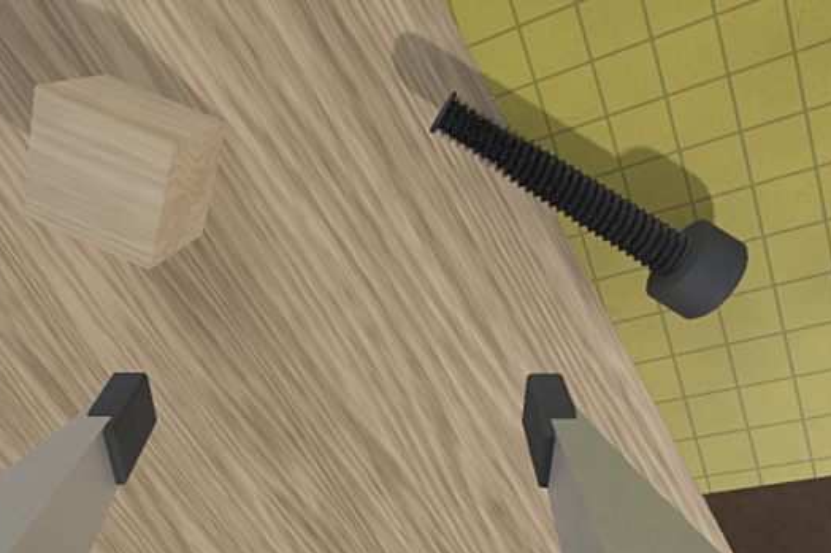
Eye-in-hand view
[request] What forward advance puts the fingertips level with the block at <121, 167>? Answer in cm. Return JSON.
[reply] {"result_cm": 7.1}
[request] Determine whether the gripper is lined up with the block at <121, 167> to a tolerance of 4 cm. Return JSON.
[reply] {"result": false}
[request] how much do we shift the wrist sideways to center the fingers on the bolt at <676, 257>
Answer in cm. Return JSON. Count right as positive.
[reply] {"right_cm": 7.7}
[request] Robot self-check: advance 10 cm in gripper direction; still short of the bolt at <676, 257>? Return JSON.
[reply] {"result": false}
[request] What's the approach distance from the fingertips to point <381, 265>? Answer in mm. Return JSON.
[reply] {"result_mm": 86}
